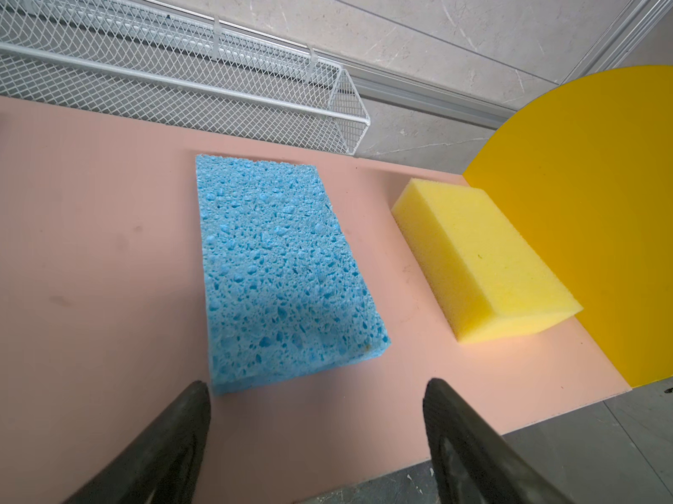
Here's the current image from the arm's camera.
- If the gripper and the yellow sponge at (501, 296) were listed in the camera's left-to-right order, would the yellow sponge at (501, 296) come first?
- No.
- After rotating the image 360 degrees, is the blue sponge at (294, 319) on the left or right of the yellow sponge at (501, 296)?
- Left.
